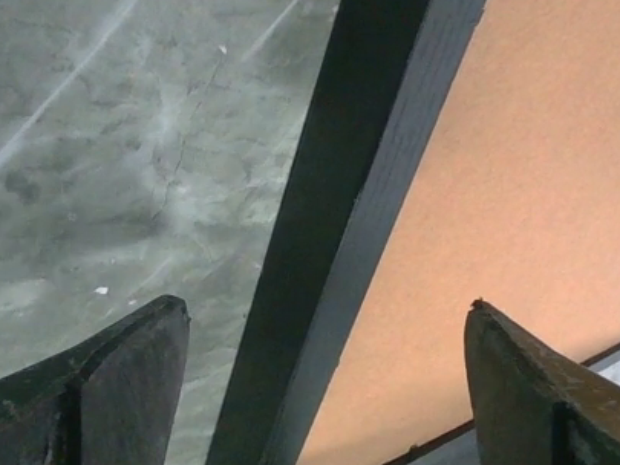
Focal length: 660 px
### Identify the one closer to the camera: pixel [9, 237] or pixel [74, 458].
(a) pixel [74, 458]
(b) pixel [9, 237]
(a)

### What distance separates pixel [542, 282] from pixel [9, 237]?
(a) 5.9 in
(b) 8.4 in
(b)

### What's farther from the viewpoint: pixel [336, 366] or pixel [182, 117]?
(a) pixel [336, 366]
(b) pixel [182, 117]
(a)

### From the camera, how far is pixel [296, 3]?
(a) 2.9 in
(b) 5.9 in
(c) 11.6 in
(b)

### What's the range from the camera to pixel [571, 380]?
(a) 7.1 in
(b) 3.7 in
(b)

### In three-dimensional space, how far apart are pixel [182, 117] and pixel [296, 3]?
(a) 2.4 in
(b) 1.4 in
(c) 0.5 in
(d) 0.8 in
(b)

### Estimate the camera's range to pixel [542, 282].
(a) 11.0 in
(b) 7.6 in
(a)

